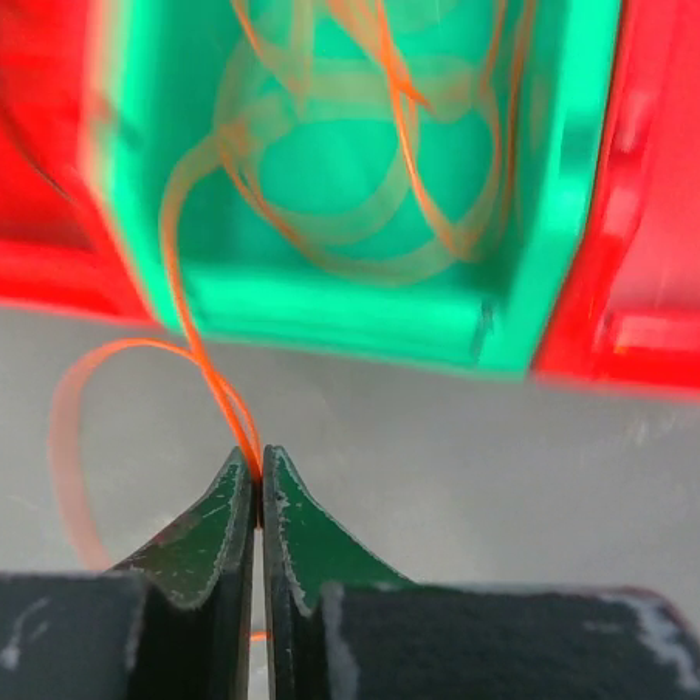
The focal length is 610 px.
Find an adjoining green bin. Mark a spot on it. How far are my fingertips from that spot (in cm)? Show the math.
Where the fingertips would meet: pixel (260, 459), depth ≈ 14.9 cm
Adjoining green bin: pixel (377, 295), depth ≈ 18.4 cm
Forward = object depth - fingertip depth = 18.4 - 14.9 = 3.5 cm
Right of the fingertips ≈ 3.5 cm
Down from the fingertips ≈ -4.5 cm
Distance = sqrt(forward^2 + right^2 + down^2) = sqrt(3.5^2 + 3.5^2 + (-4.5)^2) = 6.7 cm
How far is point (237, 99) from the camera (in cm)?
21.7
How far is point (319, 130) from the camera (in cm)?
22.3
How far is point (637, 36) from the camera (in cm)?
12.9
